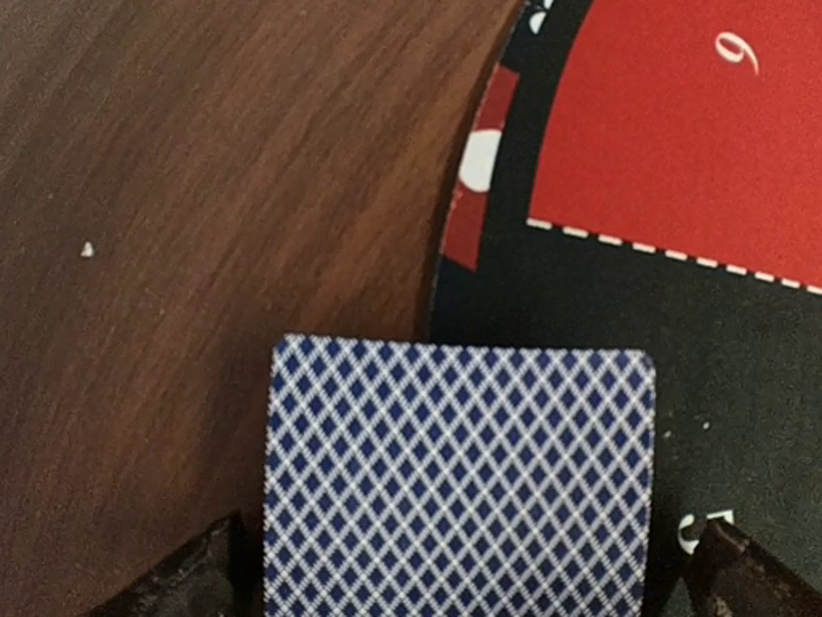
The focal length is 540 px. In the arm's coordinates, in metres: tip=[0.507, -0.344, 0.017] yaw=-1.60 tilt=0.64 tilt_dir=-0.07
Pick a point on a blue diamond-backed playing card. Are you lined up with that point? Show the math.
Blue diamond-backed playing card: pixel (459, 491)
Spot straight below the gripper: (471, 558)
Error right in the picture ~ -0.002 m
Error up in the picture ~ 0.017 m
Picture right, in the arm's axes = (cos(yaw), sin(yaw)) = (cos(-1.60), sin(-1.60)) = (-0.029, -1.000)
Picture up, in the arm's axes = (-sin(yaw), cos(yaw)) = (1.000, -0.029)
Move = error right * picture right + error up * picture up = -0.002 * (-0.029, -1.000) + 0.017 * (1.000, -0.029) = (0.017, 0.002) m
Target = tip + move = (0.507, -0.344) + (0.017, 0.002) = (0.524, -0.342) m
Distance to move = sqrt(0.017**2 + 0.002**2) = 0.017 m
Lined up (within 0.02 m)? 0.017 < 0.02, so yes
